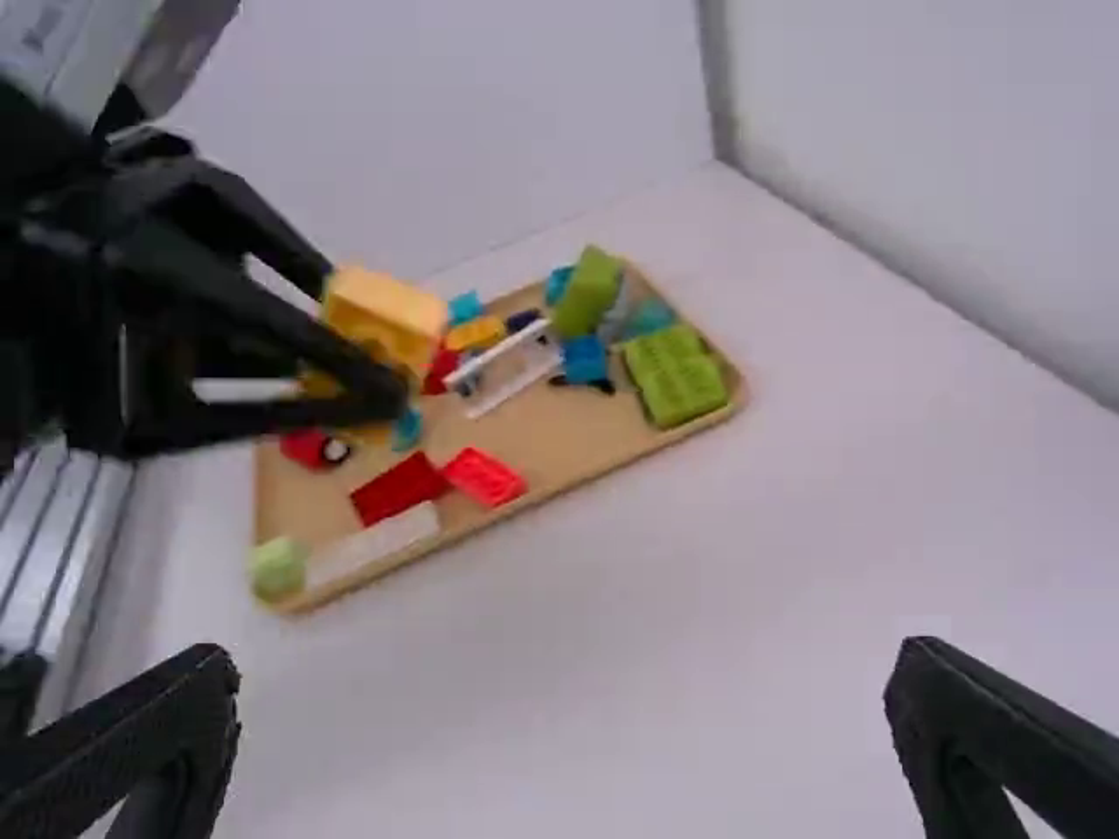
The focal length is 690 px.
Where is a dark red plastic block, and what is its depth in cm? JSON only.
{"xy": [397, 488], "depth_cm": 49.2}
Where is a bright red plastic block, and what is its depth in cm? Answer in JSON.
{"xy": [481, 478], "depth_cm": 49.1}
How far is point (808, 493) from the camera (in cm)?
42.3
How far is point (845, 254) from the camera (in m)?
0.60
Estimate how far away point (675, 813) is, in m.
0.31
